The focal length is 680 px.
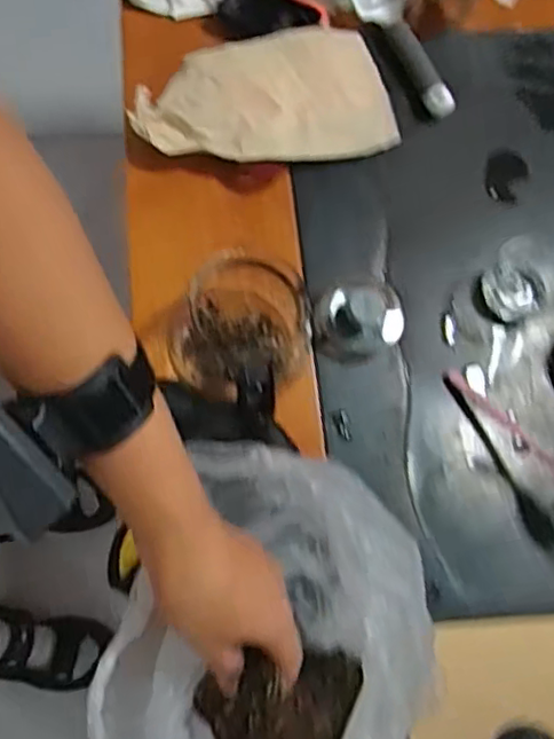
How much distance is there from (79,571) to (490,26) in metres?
1.062

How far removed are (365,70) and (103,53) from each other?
1.287m

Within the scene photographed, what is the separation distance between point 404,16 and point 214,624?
0.671 m

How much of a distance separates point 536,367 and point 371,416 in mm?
173

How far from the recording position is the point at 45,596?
1.209m

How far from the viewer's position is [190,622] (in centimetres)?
36.9

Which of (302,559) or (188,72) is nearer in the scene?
(302,559)

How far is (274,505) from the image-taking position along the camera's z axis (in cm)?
49.7

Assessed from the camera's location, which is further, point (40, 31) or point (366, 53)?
point (40, 31)

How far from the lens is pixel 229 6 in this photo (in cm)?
70.7

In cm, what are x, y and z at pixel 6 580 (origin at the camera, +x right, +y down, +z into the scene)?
(-48.9, 37.3, 120.8)

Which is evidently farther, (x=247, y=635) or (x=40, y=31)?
(x=40, y=31)

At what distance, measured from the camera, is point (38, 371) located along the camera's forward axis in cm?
29.8

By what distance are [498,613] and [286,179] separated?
1.408 ft

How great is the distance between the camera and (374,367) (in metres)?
0.654

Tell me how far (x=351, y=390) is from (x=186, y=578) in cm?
32.6

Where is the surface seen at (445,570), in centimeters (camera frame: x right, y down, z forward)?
(13.7, 16.4, 61.8)

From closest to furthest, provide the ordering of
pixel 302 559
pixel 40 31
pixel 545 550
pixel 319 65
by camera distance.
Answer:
pixel 302 559 < pixel 545 550 < pixel 319 65 < pixel 40 31

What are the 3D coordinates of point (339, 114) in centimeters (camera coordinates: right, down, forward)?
(6.4, -27.0, 70.3)

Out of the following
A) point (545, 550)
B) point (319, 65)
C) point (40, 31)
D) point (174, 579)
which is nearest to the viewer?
point (174, 579)

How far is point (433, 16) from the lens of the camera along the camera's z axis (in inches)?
29.36

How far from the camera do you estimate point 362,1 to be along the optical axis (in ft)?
2.382

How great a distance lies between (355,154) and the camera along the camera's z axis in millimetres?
695
